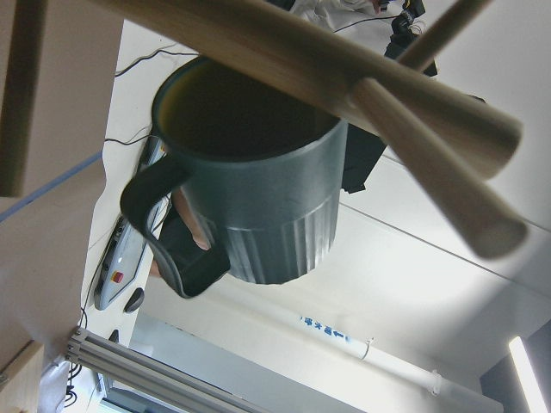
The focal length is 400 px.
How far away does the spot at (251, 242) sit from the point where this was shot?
17.3 centimetres
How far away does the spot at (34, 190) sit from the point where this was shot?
40.3 centimetres
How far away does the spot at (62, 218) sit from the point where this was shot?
48.3 centimetres
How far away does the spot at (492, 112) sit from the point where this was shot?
13.0 centimetres
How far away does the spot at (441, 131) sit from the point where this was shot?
12.9 centimetres
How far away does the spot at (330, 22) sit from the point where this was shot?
138.3 centimetres
